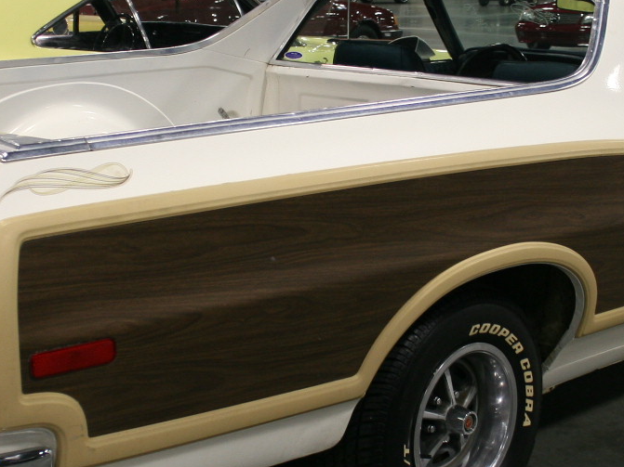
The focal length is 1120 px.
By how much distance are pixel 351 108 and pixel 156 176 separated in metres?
0.66

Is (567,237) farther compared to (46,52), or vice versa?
(46,52)

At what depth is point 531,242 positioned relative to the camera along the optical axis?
2.97 meters

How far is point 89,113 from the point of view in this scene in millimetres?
4298

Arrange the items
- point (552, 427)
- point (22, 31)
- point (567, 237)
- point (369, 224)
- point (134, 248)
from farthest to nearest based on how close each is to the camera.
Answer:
1. point (22, 31)
2. point (552, 427)
3. point (567, 237)
4. point (369, 224)
5. point (134, 248)

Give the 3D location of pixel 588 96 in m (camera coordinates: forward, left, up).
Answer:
(3.32, -0.82, 0.41)

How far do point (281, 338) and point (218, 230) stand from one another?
0.30 meters

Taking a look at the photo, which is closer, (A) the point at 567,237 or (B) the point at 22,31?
(A) the point at 567,237

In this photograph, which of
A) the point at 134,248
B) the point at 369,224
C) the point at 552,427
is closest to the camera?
the point at 134,248

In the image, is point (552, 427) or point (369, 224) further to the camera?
point (552, 427)

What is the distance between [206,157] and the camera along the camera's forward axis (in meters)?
2.36

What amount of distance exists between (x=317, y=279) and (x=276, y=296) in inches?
4.5

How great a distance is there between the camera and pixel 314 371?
2.53 metres

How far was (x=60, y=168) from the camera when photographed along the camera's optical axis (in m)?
2.15

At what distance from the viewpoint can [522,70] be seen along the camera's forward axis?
3.99m

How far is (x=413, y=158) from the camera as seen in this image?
270cm

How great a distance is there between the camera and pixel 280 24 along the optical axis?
446 cm

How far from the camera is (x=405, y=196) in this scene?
8.74 ft

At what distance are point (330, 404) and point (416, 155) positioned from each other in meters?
0.63

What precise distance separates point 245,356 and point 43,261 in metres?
0.52

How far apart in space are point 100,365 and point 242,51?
100 inches

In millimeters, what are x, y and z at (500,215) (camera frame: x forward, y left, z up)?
(2889, -484, 46)

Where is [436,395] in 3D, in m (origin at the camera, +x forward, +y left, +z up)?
(3.04, -0.33, -0.43)
